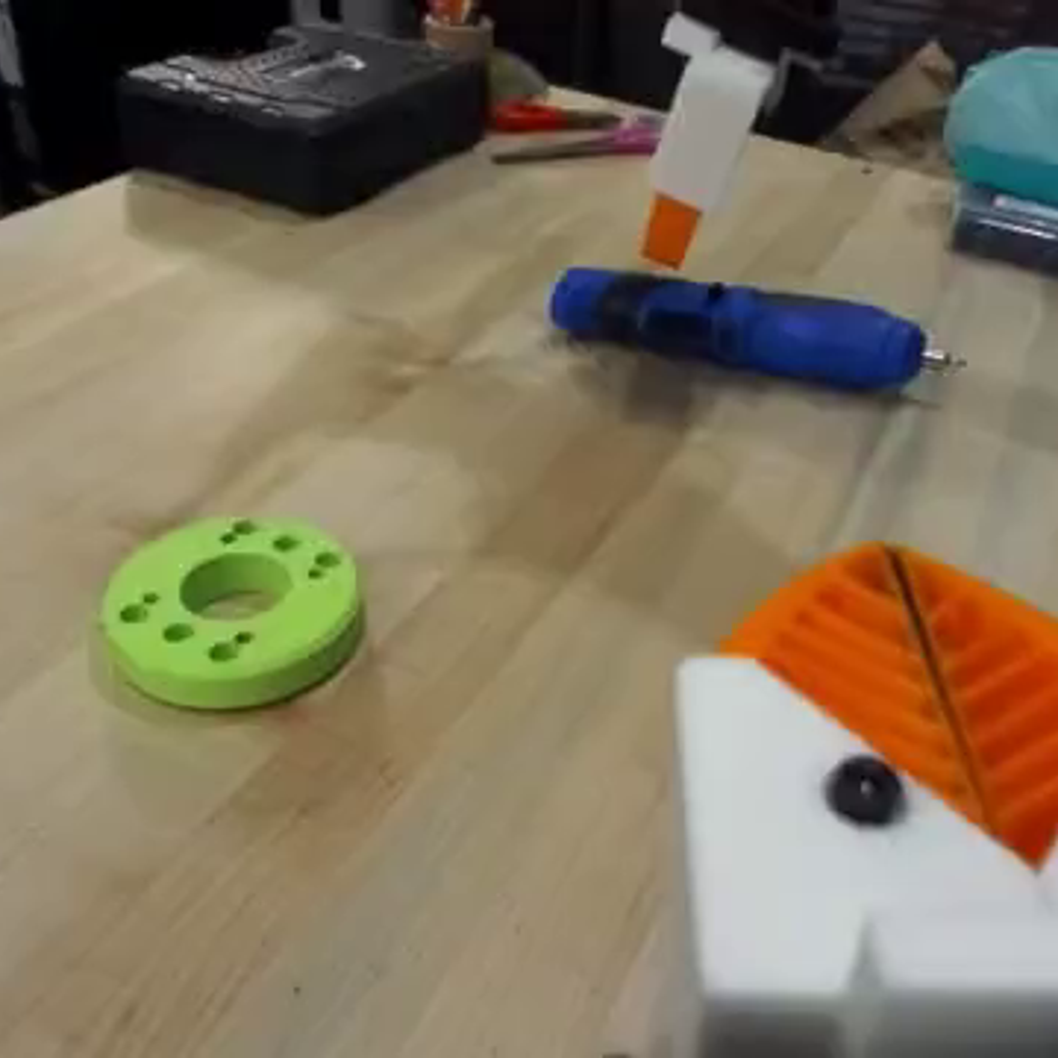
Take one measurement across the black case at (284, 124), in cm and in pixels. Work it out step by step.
Physical size ~ 26.9 cm
Endpoints: (129, 159), (487, 80)
Size in the image = sqrt((487 - 129)**2 + (159 - 80)**2) = 367 px
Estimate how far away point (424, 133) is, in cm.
77.8
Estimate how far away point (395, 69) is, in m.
0.782
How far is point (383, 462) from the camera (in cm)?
49.2
